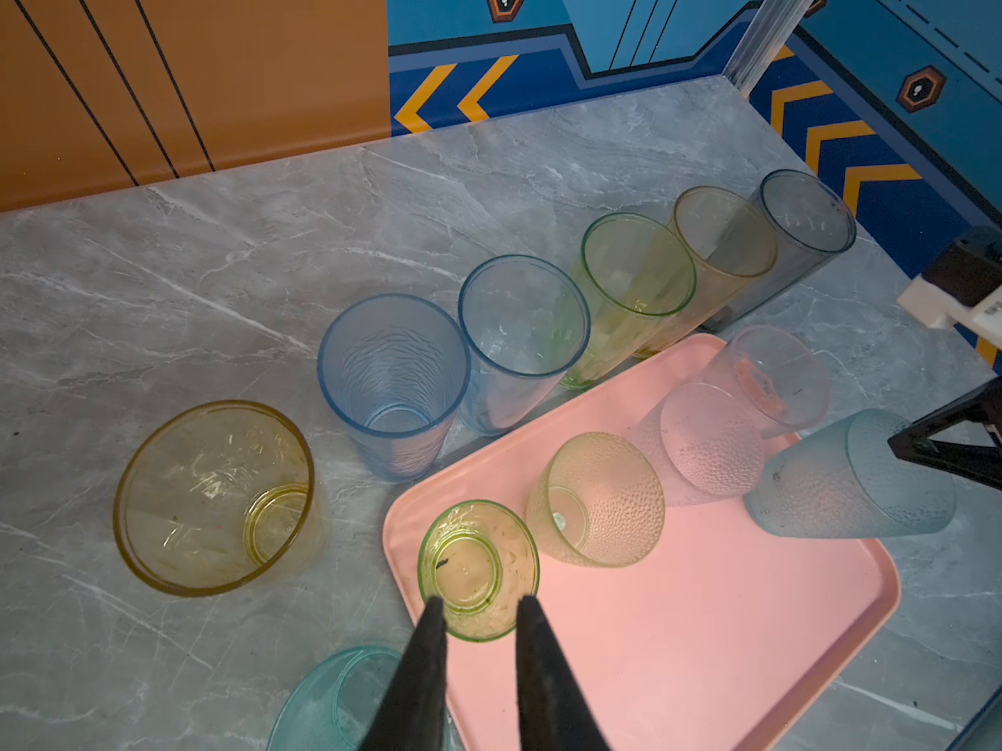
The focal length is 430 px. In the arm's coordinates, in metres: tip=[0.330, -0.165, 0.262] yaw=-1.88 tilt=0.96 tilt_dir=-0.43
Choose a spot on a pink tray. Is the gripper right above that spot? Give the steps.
Pink tray: pixel (709, 638)
Going straight down, the gripper lands at: (428, 616)
Error right in the image ≈ 0.220 m
Error up in the image ≈ -0.015 m
Image right, in the arm's axes = (cos(yaw), sin(yaw)) = (cos(-1.88), sin(-1.88)) = (-0.304, -0.953)
Image up, in the arm's axes = (-sin(yaw), cos(yaw)) = (0.953, -0.304)
Move = error right · image right + error up · image up = 0.220 · (-0.304, -0.953) + (-0.015) · (0.953, -0.304) = (-0.081, -0.205) m
New position = tip + move = (0.330, -0.165) + (-0.081, -0.205) = (0.249, -0.370) m
Length of the move = √((-0.081)² + (-0.205)²) = 0.220 m
Lined up (within 0.02 m)? 0.220 ≥ 0.02, so no
